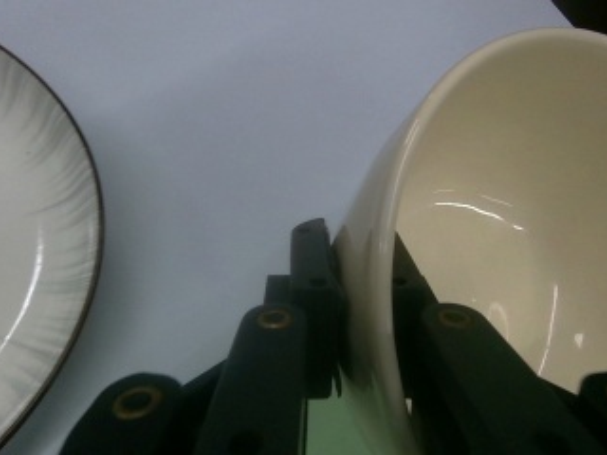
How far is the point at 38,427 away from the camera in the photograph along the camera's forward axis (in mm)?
139

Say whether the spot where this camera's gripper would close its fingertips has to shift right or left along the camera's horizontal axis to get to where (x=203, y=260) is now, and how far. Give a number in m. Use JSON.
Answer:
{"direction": "left", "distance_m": 0.052}

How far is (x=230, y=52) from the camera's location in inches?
8.57

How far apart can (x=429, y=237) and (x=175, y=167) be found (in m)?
0.115

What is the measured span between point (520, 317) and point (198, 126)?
15.7cm

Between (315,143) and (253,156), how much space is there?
3.6 centimetres

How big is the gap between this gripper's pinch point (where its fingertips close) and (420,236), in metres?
0.039

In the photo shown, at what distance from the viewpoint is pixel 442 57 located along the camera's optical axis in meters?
0.278

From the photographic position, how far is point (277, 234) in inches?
7.62

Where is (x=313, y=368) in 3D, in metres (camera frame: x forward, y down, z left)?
(0.075, 0.026, -0.002)

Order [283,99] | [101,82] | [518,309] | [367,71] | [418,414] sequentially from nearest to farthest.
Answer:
1. [418,414]
2. [518,309]
3. [101,82]
4. [283,99]
5. [367,71]

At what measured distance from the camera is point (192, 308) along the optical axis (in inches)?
6.67

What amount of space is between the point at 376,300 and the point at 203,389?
0.101 feet

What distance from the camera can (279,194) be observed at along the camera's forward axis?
201mm

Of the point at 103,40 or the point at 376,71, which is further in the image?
the point at 376,71

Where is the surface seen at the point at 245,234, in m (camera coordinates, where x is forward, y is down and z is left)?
(0.188, 0.003, 0.026)

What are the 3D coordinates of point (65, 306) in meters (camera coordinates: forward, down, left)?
(0.134, 0.026, 0.078)

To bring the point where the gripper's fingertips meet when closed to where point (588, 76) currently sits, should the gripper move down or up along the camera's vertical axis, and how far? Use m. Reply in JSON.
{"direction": "up", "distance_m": 0.041}

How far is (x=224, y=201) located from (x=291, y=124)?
5.8 centimetres

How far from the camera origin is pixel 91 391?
0.148 metres

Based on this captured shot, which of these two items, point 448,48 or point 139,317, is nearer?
point 139,317

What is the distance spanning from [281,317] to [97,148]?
146 millimetres

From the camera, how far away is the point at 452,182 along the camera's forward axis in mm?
132

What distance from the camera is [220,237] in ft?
0.601

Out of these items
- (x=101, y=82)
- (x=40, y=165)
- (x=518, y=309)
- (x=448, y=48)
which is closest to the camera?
(x=518, y=309)

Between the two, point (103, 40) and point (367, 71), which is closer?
point (103, 40)

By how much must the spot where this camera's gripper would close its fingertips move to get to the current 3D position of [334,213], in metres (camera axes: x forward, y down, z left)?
(0.095, -0.015, -0.007)
